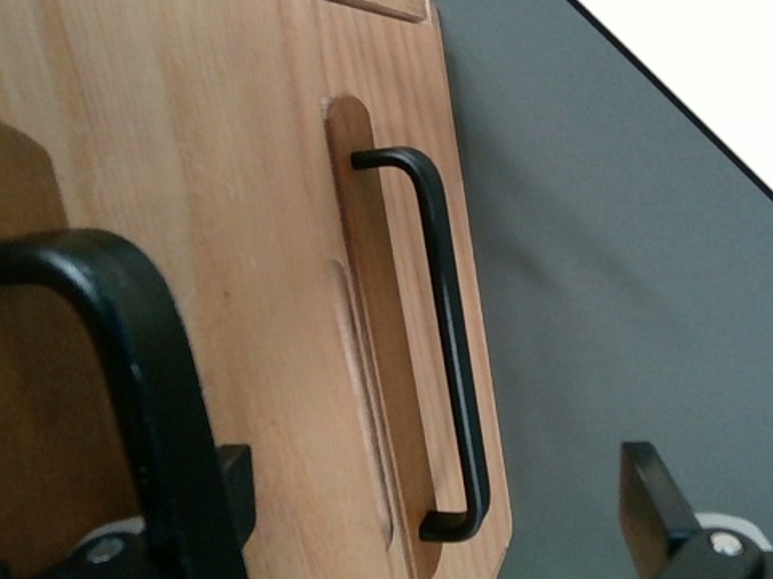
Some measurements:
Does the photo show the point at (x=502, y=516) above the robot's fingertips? No.
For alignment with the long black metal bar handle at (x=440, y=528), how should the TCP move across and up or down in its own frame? 0.004 m left, 0.084 m down.
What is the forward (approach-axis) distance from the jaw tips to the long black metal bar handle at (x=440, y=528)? Roughly 0.100 m.
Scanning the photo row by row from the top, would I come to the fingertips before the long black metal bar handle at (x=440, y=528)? Yes.
